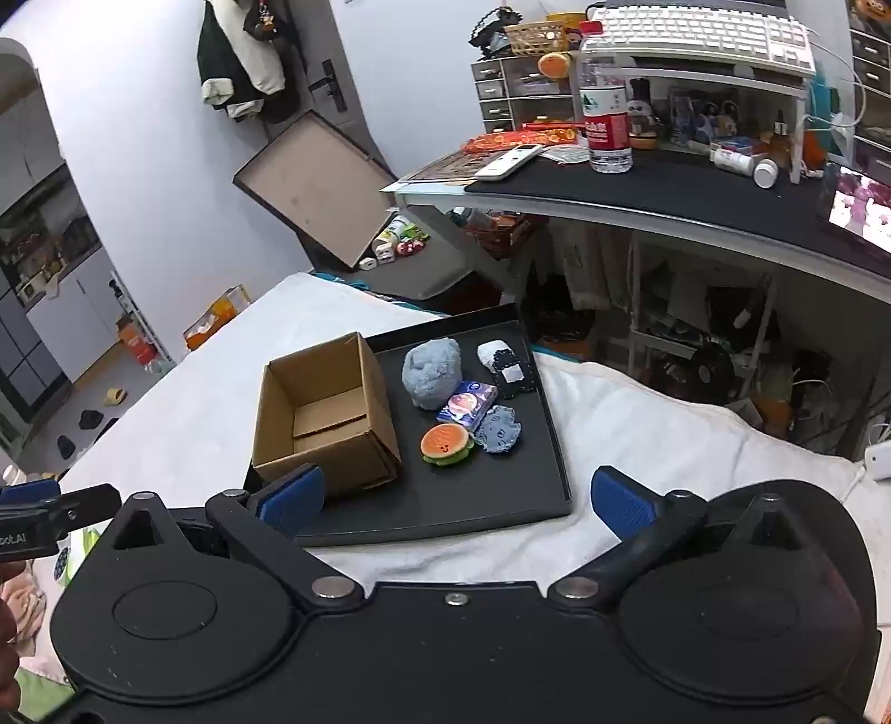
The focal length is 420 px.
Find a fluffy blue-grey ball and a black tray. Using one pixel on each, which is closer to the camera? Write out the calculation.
Fluffy blue-grey ball: at (431, 370), depth: about 53.3 cm
Black tray: at (487, 491), depth: about 45.4 cm
Comparison: 45.4 < 53.3
Closer: black tray
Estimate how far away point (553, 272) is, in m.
1.10
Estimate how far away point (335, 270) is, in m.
1.04
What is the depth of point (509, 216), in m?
0.92
